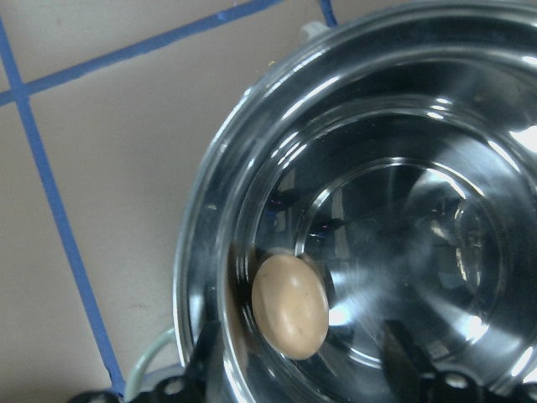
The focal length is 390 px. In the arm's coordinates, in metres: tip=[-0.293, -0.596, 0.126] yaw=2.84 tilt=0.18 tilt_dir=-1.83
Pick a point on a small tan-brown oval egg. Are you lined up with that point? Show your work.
Small tan-brown oval egg: pixel (289, 304)
Going straight down, the gripper lands at: (295, 314)
Error right in the image ≈ -0.003 m
Error up in the image ≈ 0.005 m
Image right, in the arm's axes = (cos(yaw), sin(yaw)) = (cos(2.84), sin(2.84)) = (-0.955, 0.297)
Image up, in the arm's axes = (-sin(yaw), cos(yaw)) = (-0.297, -0.955)
Move = error right × image right + error up × image up = -0.003 × (-0.955, 0.297) + 0.005 × (-0.297, -0.955) = (0.001, -0.006) m
New position = tip + move = (-0.293, -0.596) + (0.001, -0.006) = (-0.292, -0.602) m
Length of the move = √(0.001² + (-0.006)²) = 0.006 m
Lined up (within 0.02 m)? 0.006 < 0.02, so yes
